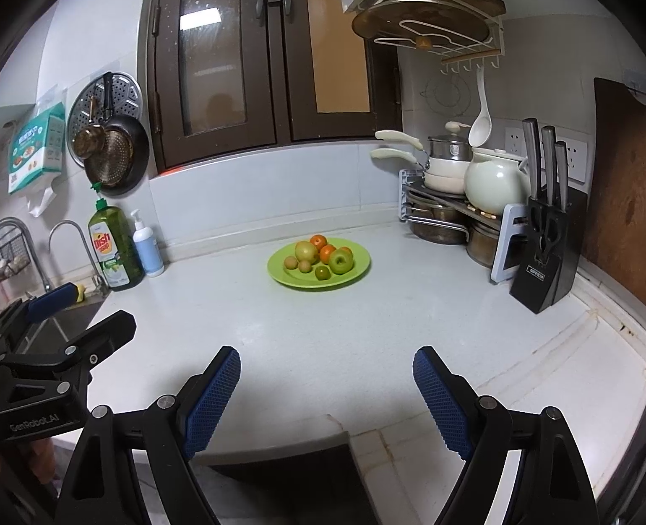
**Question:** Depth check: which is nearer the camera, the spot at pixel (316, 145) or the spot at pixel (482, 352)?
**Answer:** the spot at pixel (482, 352)

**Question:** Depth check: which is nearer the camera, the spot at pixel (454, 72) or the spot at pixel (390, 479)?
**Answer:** the spot at pixel (390, 479)

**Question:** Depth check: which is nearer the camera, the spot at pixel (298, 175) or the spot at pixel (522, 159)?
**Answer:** the spot at pixel (522, 159)

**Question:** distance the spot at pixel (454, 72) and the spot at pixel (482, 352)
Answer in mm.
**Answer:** 706 millimetres

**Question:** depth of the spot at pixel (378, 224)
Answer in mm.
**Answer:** 783 millimetres

